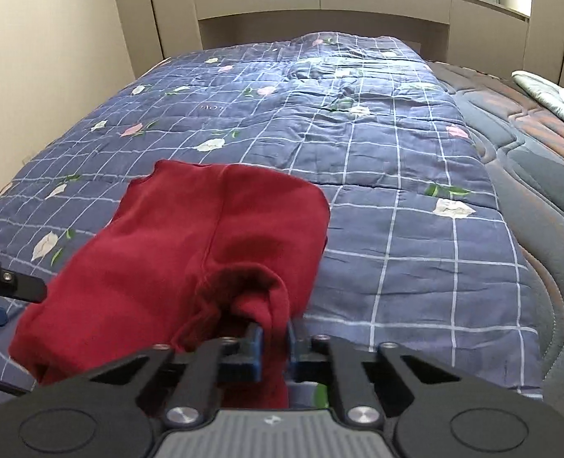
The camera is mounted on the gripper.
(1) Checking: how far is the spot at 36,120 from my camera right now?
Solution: About 108.2 cm.
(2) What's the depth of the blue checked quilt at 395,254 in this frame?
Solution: The depth is 26.6 cm.
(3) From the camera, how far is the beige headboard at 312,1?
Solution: It's 124.0 cm away.
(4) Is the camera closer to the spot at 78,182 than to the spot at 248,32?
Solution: Yes.
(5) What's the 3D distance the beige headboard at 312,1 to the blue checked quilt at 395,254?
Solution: Looks like 152.8 cm.
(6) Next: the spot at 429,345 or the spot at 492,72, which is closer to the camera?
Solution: The nearer one is the spot at 429,345.
